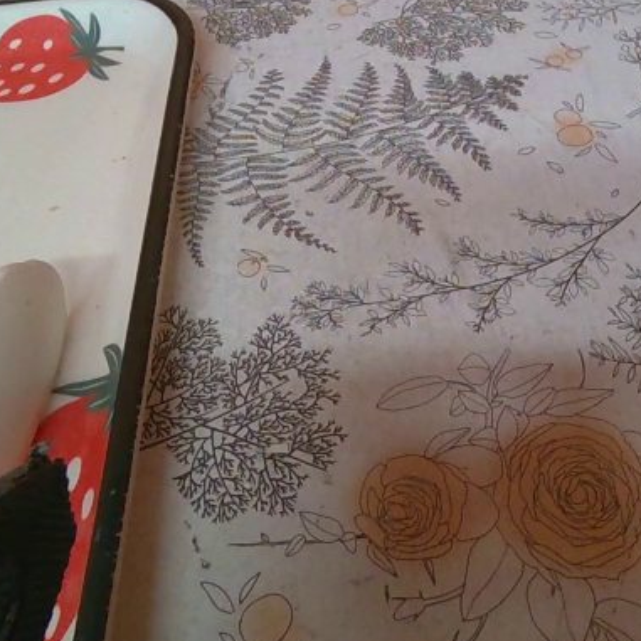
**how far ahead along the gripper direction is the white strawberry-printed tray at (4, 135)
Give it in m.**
0.175 m.

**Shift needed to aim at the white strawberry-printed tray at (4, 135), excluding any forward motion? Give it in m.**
Left: 0.142 m / up: 0.005 m.

